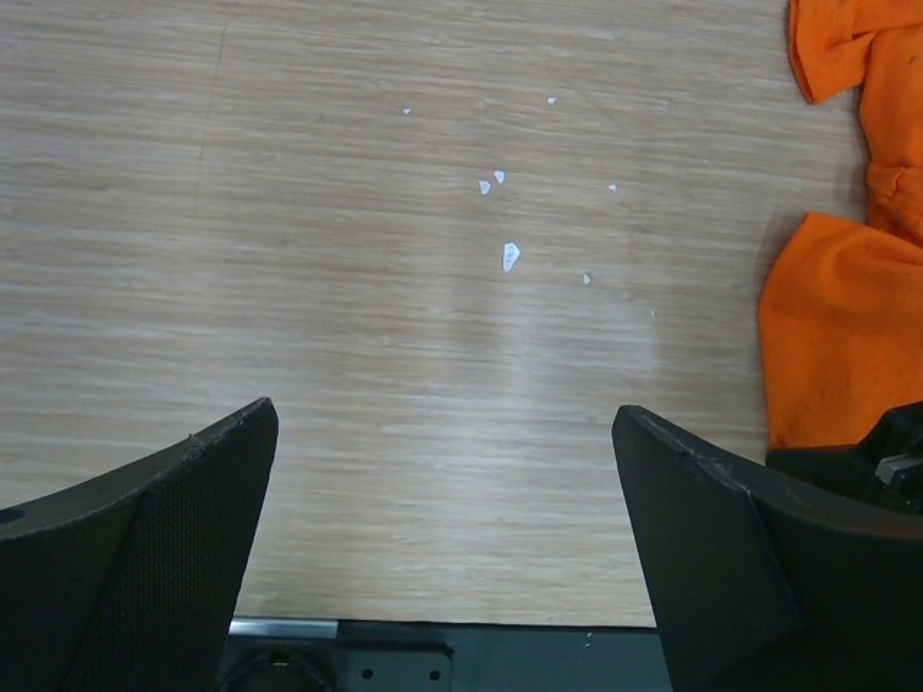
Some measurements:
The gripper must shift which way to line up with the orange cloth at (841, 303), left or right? Right, no doubt.
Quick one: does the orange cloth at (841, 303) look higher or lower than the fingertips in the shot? In the shot, the orange cloth at (841, 303) appears higher than the fingertips.
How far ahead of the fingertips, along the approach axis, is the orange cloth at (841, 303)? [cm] It's 14.7 cm.
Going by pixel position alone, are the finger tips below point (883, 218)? Yes.
